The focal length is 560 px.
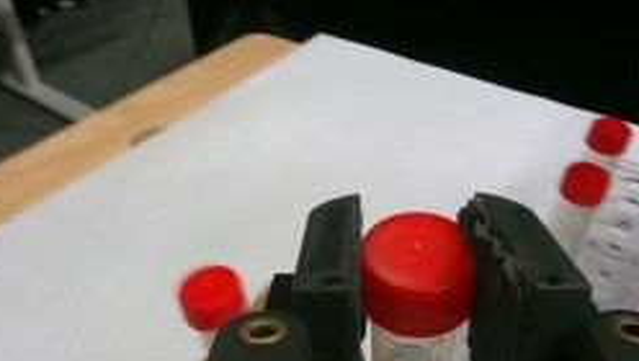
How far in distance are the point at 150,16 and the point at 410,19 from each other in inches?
56.52

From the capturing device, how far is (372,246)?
0.09 meters

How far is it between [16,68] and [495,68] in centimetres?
138.9

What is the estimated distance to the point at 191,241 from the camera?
1.289ft

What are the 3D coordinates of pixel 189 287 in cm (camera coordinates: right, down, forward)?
(-4.2, 3.5, 18.3)

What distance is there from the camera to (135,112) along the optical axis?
1.859 ft

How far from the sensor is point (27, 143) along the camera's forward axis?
1.58 m

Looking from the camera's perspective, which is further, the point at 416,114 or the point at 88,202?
the point at 416,114

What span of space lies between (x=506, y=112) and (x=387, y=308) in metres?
0.48

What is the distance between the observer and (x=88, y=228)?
1.320ft

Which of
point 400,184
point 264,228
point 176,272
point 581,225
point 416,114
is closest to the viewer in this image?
point 581,225

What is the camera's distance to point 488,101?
55.2 centimetres

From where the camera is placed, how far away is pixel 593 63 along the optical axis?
931 millimetres

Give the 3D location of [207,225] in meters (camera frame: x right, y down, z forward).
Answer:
(-0.079, 0.033, 0.405)

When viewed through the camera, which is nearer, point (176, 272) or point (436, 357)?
point (436, 357)

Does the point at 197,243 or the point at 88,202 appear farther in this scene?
the point at 88,202

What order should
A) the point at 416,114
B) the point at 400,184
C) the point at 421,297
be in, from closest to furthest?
the point at 421,297 < the point at 400,184 < the point at 416,114

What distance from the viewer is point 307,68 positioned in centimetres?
60.4

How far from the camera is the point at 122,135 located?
1.757ft

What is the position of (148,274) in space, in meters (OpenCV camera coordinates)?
(-0.110, 0.061, 0.367)

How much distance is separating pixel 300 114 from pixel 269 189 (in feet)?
0.37

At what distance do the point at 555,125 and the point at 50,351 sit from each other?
449mm

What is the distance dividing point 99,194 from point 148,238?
66mm
